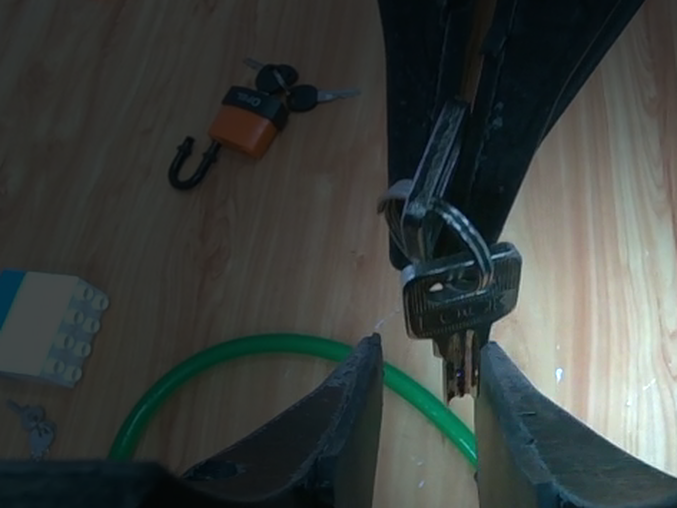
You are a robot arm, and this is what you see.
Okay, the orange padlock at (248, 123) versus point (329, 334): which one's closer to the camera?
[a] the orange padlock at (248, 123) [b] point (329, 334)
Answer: b
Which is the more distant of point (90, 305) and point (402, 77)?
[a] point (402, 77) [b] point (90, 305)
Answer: b
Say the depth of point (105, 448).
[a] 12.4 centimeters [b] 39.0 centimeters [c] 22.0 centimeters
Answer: b
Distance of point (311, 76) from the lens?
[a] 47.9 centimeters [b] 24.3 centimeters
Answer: a
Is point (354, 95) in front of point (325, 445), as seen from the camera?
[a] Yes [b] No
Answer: b
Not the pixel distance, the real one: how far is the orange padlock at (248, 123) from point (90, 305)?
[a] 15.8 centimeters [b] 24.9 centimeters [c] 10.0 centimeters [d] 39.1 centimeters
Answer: a
